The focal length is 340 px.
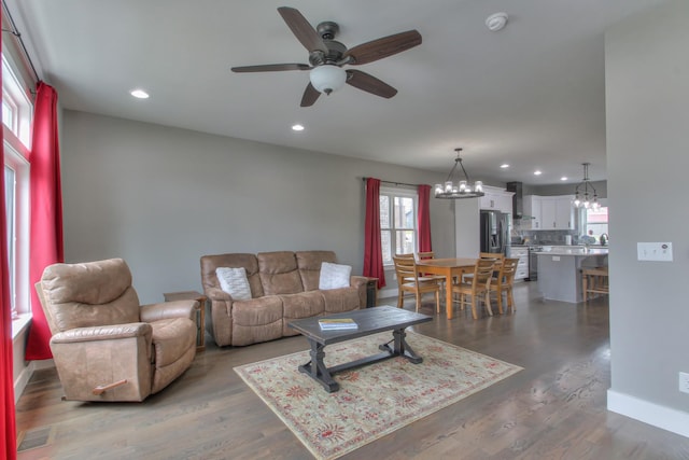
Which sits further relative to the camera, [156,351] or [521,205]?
[521,205]

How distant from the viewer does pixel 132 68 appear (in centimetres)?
282

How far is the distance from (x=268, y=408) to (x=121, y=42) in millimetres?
2838

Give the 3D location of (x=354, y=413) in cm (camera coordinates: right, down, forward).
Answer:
(7, 125, 230)

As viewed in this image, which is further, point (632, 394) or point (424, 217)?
point (424, 217)

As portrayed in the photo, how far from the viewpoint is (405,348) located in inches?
129

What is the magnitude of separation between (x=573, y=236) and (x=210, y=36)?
9.92 m

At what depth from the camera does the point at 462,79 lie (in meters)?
3.02

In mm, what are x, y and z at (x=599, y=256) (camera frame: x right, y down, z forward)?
(4614, 488, 6129)

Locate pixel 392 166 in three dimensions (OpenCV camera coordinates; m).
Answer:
(0.93, -1.23, 6.55)

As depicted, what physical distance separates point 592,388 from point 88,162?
534 cm

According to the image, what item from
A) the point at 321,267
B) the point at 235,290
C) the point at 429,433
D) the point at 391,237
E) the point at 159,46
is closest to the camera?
the point at 429,433

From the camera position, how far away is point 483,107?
3.67m

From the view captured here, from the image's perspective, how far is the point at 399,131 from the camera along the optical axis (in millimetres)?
4535

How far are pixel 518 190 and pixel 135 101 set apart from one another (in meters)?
8.59

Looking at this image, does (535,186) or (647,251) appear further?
(535,186)

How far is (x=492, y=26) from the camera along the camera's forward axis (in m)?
2.23

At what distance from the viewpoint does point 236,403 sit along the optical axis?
8.10 feet

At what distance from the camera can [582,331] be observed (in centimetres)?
410

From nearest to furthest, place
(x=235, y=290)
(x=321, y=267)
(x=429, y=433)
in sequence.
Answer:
1. (x=429, y=433)
2. (x=235, y=290)
3. (x=321, y=267)

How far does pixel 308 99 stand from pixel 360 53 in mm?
742

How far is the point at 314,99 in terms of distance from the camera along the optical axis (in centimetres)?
268

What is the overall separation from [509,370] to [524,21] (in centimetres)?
274
